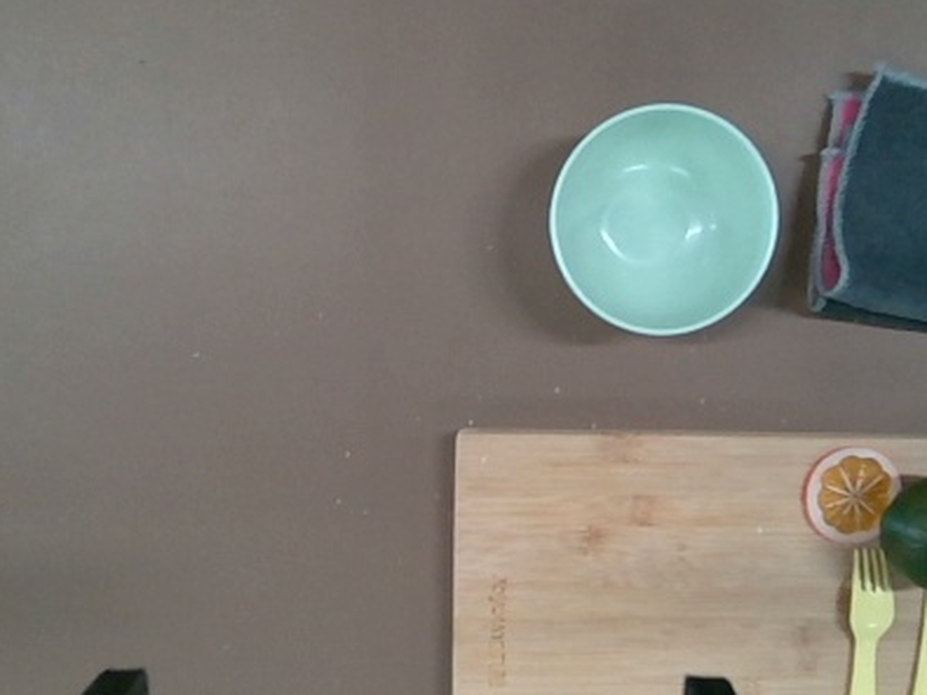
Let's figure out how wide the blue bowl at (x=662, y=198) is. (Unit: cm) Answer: 12.0 centimetres
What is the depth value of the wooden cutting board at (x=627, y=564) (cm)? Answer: 53.7 centimetres
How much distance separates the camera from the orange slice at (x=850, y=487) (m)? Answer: 0.528 metres
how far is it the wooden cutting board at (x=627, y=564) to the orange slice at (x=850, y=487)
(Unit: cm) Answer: 13.7 centimetres
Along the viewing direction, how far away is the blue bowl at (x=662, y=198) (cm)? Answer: 51.2 centimetres
